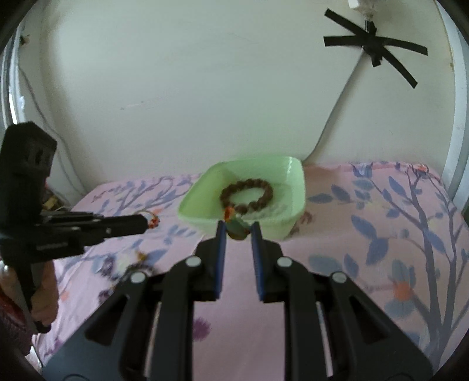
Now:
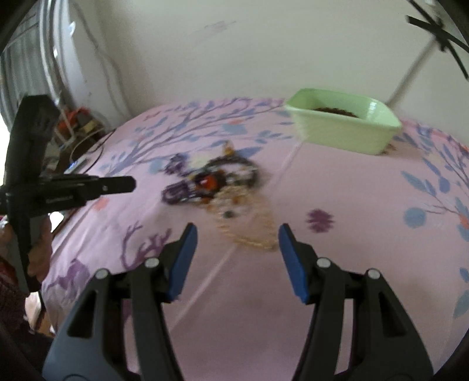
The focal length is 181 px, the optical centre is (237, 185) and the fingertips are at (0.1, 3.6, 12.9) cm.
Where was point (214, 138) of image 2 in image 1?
[136, 237]
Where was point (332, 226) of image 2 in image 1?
[208, 334]
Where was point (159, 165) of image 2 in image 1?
[97, 265]
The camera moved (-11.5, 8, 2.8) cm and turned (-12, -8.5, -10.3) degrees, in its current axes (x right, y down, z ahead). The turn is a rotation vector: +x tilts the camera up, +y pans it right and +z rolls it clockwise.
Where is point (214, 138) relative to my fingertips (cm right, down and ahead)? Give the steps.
Match in image 1: (136, 237)
Lens distortion: too large to triangulate
Depth by eye: about 29.9 cm
Right of the camera = (x - centre x) * depth / focal length = (214 - 237) * 29.9 / 181 = -3.8 cm
Down from the camera = (y - centre y) * depth / focal length = (138 - 185) * 29.9 / 181 = -7.8 cm
Offset = (right, down, depth) - fingertips = (-3.8, -7.8, 29.9) - (0.1, 3.6, 12.9) = (-3.9, -11.4, 17.0) cm
Would closing now pinch that exact spot? no
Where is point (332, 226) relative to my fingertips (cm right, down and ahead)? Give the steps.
Match in image 1: (208, 334)
Lens distortion: too large to triangulate
Depth by eye: about 14.0 cm
Right of the camera: about 8.4 cm
Down from the camera: about 3.6 cm
Offset = (right, down, depth) - fingertips = (8.4, 3.6, 14.0) - (0.1, 3.6, 12.9) = (8.3, 0.0, 1.1) cm
Would closing now pinch that exact spot? no
